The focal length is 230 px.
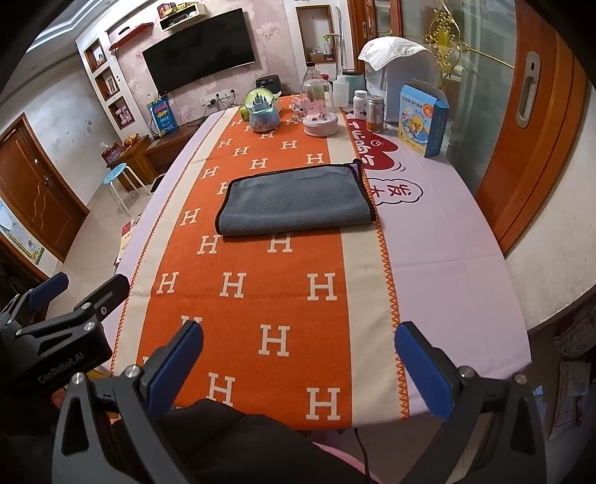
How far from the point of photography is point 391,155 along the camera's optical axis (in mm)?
526

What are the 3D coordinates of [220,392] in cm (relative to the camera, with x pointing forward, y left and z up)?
(27.9, 11.6, -20.2)

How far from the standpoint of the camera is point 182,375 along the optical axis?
0.084m

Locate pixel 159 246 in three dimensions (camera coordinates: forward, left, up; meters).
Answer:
(0.463, 0.326, 0.021)

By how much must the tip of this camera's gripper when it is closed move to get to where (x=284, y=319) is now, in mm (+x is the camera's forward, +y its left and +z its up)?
(203, 23, -59)

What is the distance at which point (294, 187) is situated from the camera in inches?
18.78

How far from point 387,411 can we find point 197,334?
27.0cm

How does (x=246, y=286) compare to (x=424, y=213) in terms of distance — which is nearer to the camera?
(x=246, y=286)

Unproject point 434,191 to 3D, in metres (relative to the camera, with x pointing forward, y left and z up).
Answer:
(0.434, -0.306, 0.144)

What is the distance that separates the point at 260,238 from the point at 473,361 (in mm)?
430

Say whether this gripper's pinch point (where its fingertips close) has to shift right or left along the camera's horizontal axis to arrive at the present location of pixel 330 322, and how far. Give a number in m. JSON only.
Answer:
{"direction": "right", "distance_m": 0.044}

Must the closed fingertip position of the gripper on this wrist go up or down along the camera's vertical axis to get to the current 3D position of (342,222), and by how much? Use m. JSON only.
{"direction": "up", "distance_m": 0.096}

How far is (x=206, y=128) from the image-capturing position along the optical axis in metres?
0.826

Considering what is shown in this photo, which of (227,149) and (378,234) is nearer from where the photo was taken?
(378,234)

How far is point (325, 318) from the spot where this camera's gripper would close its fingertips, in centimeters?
20.6

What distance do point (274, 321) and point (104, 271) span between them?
7.073ft

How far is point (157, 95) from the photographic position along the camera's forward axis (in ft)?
5.563

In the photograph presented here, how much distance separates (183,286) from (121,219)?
2335mm

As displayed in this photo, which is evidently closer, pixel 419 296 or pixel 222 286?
pixel 419 296

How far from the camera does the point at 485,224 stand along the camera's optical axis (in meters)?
0.367

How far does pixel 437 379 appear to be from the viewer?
0.223 feet

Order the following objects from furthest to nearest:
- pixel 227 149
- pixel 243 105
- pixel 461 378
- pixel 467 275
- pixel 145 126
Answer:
pixel 145 126, pixel 243 105, pixel 227 149, pixel 467 275, pixel 461 378

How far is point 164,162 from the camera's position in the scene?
6.870ft

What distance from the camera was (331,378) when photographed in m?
0.274

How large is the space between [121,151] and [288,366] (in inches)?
115.20

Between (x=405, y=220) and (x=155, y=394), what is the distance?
44.3 centimetres

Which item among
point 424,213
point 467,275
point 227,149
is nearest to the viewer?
point 467,275
